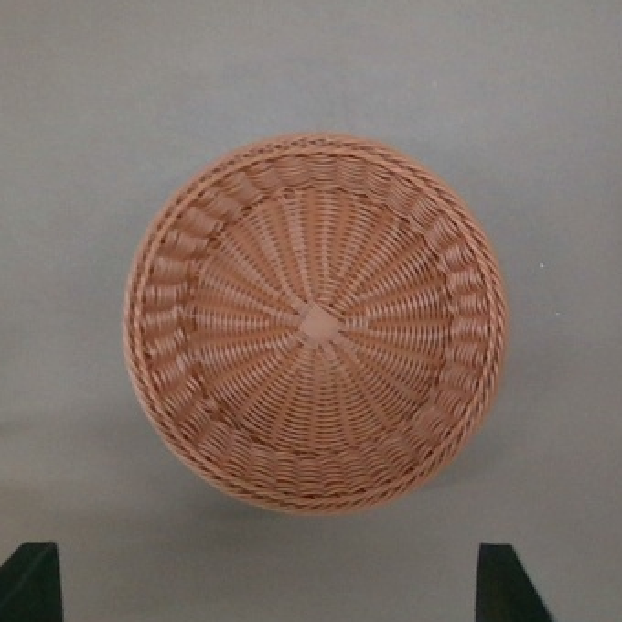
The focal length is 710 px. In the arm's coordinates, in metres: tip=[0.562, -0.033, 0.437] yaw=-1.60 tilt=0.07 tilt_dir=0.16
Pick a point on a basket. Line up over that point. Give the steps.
Basket: at (315, 322)
Going straight down, the gripper lands at: (317, 343)
Gap right in the image ≈ -0.001 m
Gap up in the image ≈ 0.017 m
Image right, in the arm's axes = (cos(yaw), sin(yaw)) = (cos(-1.60), sin(-1.60)) = (-0.029, -1.000)
Image up, in the arm's axes = (-sin(yaw), cos(yaw)) = (1.000, -0.029)
Move = gap right * image right + gap up * image up = -0.001 * (-0.029, -1.000) + 0.017 * (1.000, -0.029) = (0.017, 0.001) m
Target = tip + move = (0.562, -0.033) + (0.017, 0.001) = (0.579, -0.032) m
Length of the move = sqrt(0.017^2 + 0.001^2) = 0.017 m
Already lined up (within 0.02 m)? 0.017 < 0.02, so yes
